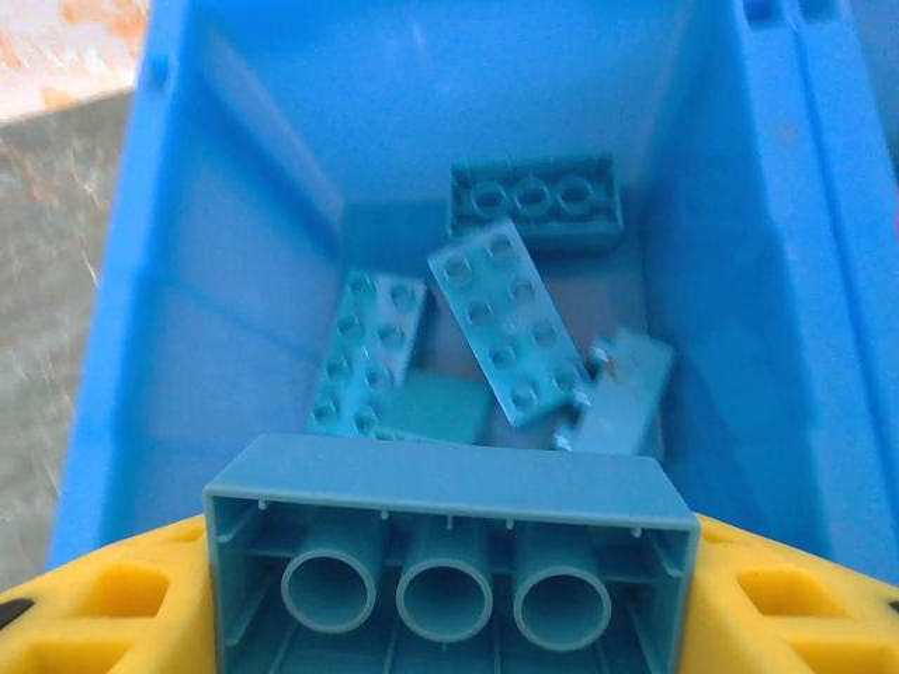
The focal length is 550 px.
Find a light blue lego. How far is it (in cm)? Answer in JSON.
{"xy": [615, 406], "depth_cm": 17.2}
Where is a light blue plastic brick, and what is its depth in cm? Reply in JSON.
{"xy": [367, 555], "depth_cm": 8.1}
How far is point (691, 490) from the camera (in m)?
0.158
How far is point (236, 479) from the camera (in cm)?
7.6
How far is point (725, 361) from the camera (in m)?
0.130
